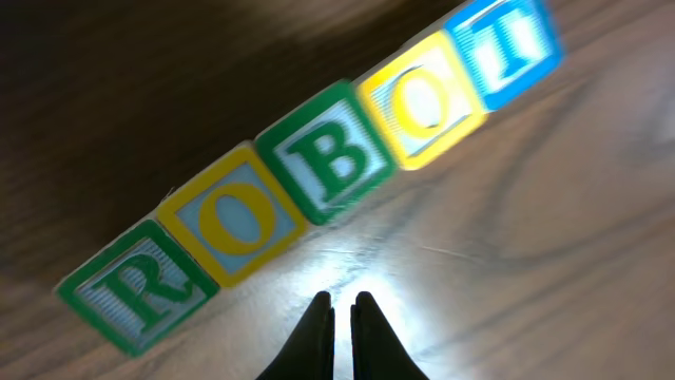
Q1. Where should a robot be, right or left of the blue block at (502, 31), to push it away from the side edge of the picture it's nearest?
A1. right

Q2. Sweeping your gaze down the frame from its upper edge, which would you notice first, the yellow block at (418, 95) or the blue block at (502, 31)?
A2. the blue block

